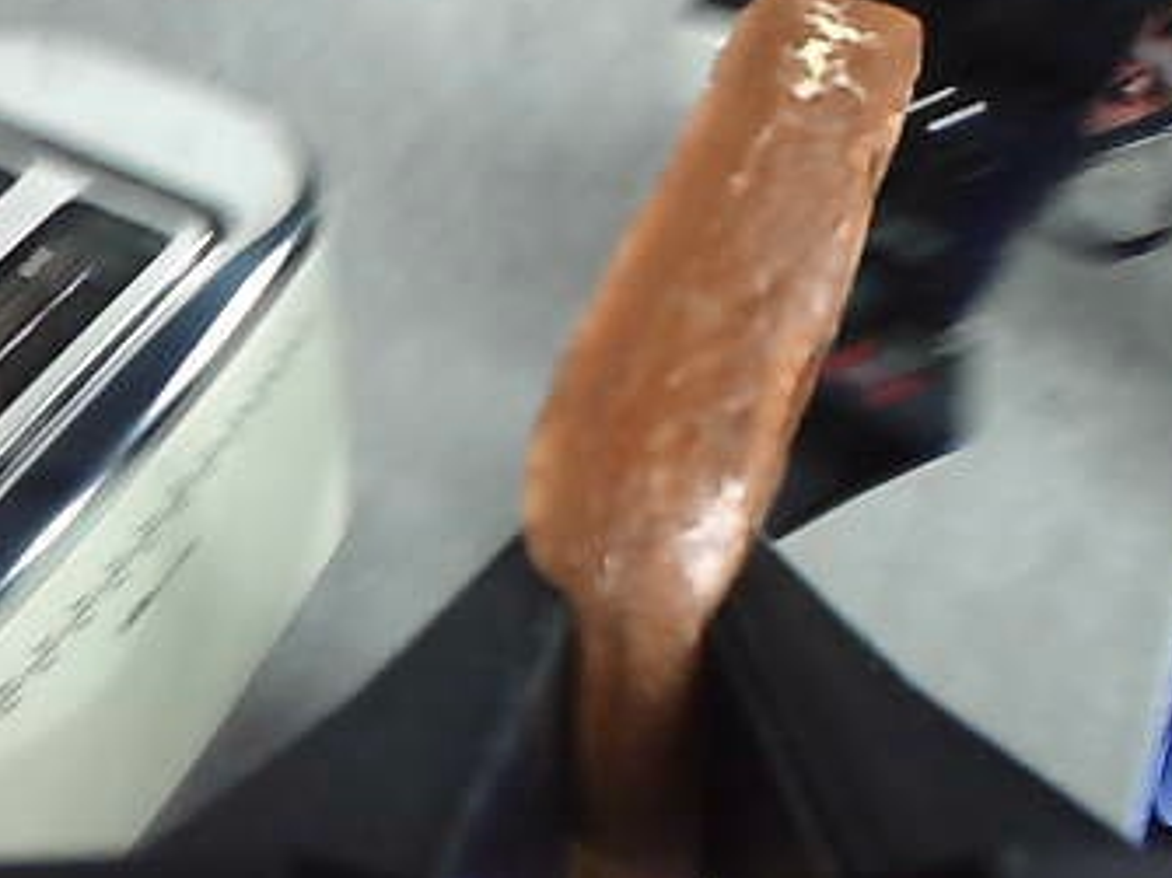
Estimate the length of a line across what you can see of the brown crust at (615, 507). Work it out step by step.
Physical span: about 1.6 cm
Opposite edges: (527, 484), (754, 544)
Span in the image = sqrt((754 - 527)^2 + (544 - 484)^2) = 235 px
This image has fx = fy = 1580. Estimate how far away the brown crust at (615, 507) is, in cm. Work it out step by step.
Depth = focal length * physical span / span in the image = 1580 * 1.6 / 235 = 10.8 cm
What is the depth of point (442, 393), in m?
0.65
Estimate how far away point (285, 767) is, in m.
0.09
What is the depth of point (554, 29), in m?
0.83
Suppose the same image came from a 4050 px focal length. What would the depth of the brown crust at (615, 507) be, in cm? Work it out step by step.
Depth = focal length * physical span / span in the image = 4050 * 1.6 / 235 = 27.6 cm
